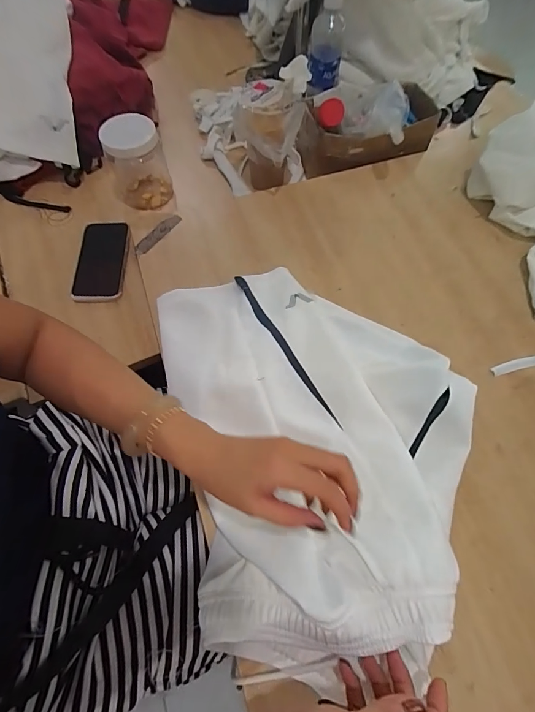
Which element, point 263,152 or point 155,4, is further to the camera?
point 155,4

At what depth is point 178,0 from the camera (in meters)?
0.96

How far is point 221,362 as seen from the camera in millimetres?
441

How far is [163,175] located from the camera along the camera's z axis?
0.67m

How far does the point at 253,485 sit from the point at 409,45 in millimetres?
857

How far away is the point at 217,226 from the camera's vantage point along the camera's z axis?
1.925ft

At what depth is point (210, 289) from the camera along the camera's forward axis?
0.50m

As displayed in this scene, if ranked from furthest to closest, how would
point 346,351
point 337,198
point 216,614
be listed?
point 337,198, point 346,351, point 216,614

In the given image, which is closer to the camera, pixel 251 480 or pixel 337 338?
pixel 251 480

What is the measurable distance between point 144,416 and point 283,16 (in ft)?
3.02

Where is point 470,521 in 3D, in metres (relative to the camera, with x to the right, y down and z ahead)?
(0.235, 0.191, 0.399)

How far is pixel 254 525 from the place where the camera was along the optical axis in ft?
1.17

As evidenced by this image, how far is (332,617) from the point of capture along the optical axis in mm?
291

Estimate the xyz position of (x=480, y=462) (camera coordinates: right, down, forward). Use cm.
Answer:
(26.0, 13.1, 42.3)

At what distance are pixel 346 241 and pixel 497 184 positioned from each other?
0.27 meters

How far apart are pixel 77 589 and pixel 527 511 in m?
0.51

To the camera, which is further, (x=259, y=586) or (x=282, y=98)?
(x=282, y=98)

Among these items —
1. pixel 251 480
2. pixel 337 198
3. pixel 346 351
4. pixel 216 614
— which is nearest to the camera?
pixel 251 480

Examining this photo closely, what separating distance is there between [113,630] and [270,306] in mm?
423

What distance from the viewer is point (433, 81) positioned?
2.358 ft

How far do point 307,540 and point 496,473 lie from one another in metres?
0.26

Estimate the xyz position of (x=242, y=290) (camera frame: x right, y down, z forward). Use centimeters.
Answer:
(-3.7, -9.4, 49.8)

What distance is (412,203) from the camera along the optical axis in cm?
61.9
